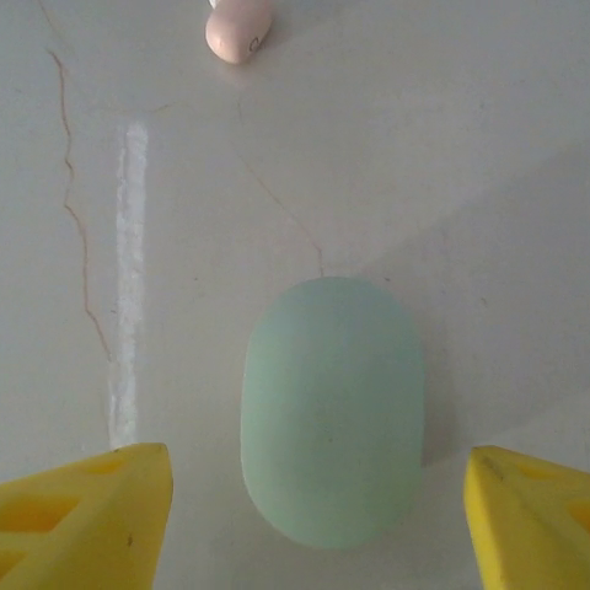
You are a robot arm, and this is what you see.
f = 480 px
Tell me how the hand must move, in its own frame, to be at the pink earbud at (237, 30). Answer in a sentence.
The three-part move needed to put the fingertips on the pink earbud at (237, 30) is 0.023 m to the left, 0.078 m up and 0.086 m forward.
